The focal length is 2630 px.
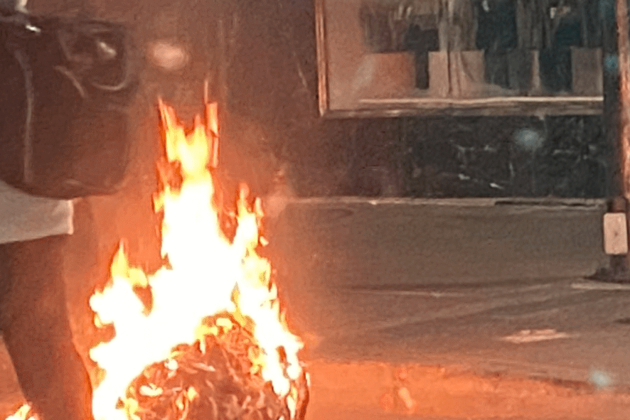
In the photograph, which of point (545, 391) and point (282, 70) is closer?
point (545, 391)

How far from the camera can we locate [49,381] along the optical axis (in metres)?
7.53

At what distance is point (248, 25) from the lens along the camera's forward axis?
59.7 feet

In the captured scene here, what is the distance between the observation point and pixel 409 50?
1787 centimetres

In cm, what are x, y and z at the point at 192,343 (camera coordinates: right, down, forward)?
(-45, 49, 957)

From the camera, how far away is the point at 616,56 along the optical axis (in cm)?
1290

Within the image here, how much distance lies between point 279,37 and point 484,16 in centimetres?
152

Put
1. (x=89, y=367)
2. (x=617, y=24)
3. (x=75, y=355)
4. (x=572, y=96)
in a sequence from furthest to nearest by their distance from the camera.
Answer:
(x=572, y=96) > (x=617, y=24) > (x=89, y=367) > (x=75, y=355)

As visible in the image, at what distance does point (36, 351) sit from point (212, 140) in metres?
2.71

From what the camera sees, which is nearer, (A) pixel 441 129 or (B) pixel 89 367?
(B) pixel 89 367

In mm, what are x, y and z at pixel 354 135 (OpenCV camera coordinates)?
(269, -510, 17973)

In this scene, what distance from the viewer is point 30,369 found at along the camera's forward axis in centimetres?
753

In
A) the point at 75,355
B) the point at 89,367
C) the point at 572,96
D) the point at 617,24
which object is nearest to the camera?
the point at 75,355

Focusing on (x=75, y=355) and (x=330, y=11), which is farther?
(x=330, y=11)

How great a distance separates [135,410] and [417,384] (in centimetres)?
164

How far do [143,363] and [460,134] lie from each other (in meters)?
8.26

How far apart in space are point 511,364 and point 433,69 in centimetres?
746

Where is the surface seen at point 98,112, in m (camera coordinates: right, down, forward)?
(-0.61, -0.27, 7.39)

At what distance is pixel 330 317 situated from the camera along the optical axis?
40.0 feet

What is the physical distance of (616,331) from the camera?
11.4 m

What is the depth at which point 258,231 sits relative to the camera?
9946 millimetres

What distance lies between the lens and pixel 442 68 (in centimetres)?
1776

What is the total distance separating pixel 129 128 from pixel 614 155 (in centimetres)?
583
